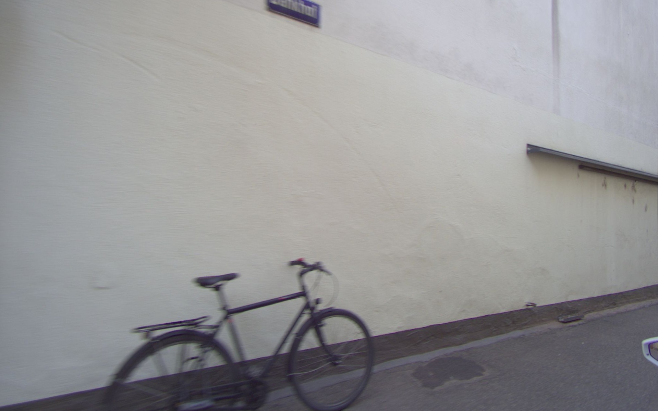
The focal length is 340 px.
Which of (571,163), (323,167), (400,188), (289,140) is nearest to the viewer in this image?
(289,140)

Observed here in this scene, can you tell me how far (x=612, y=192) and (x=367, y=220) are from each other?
522cm

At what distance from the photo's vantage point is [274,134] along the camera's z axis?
8.82 feet

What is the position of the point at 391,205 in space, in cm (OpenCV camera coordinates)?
(59, -2, 332)

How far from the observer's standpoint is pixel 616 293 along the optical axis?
19.6 ft

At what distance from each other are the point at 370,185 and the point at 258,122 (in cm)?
118

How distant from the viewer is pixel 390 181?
3.29 m

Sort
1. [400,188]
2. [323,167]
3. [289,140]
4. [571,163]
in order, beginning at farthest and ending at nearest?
[571,163], [400,188], [323,167], [289,140]

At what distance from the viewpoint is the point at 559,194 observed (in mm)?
4926

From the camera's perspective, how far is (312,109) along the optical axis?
2.86 metres

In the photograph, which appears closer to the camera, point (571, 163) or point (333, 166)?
point (333, 166)

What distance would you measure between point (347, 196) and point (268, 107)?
101cm

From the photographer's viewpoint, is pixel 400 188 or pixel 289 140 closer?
pixel 289 140

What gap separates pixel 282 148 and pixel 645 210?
7612mm

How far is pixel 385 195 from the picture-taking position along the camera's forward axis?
3.28 m

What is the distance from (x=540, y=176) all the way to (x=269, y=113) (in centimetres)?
394

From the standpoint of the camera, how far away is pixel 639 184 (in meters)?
6.40

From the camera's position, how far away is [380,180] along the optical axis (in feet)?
10.6

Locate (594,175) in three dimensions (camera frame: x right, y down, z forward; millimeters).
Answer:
(4266, -509, 5472)

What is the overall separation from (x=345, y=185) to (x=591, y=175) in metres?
4.68

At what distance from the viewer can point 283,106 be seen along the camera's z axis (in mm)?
2715

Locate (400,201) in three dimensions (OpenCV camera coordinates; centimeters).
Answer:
(69, -6, 338)
